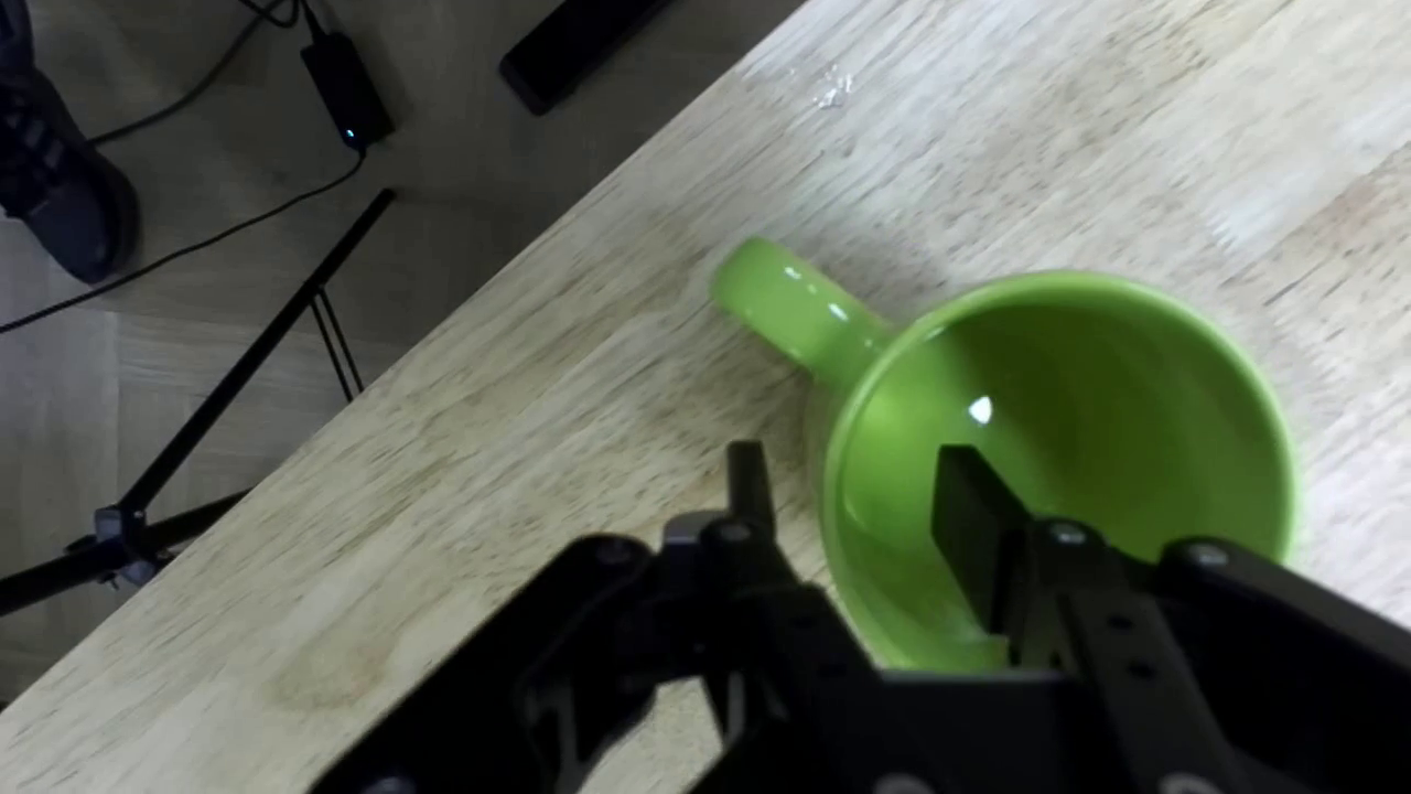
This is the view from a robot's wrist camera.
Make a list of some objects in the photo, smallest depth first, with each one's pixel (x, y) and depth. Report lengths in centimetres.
1. black tripod: [122, 543], 56.7 cm
2. black power adapter: [361, 119], 91.5 cm
3. black shoe: [77, 204], 93.8 cm

